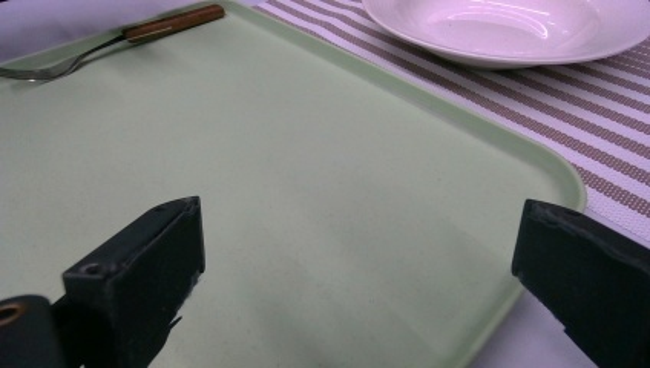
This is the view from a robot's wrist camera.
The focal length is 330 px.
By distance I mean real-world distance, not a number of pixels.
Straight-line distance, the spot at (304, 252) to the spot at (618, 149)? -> I'd say 0.19 meters.
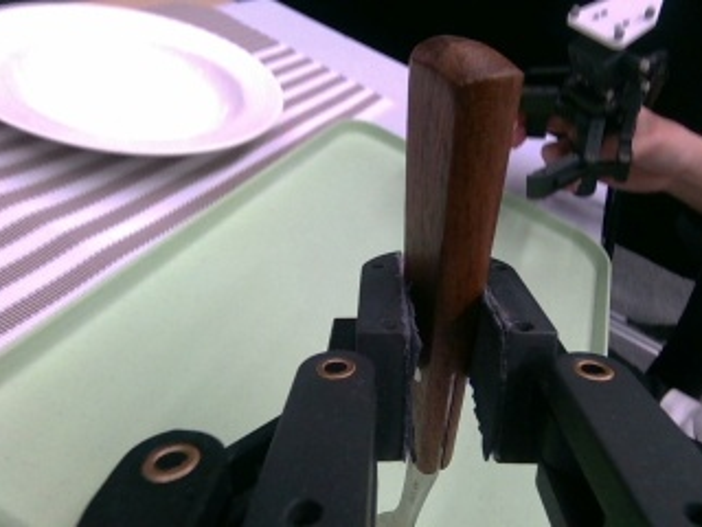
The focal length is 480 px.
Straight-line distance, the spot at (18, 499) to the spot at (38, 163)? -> I'd say 0.21 meters.
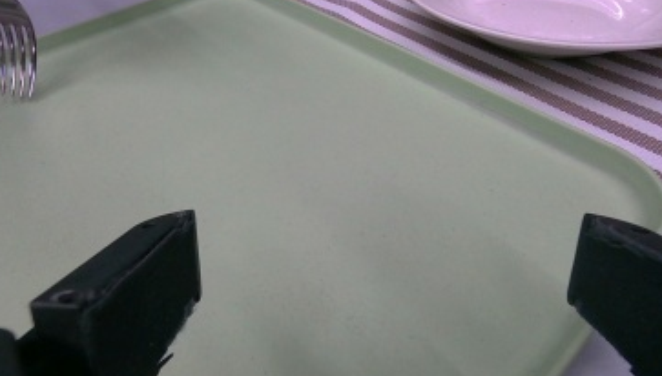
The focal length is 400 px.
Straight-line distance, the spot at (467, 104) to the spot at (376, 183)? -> I'd say 0.08 meters.
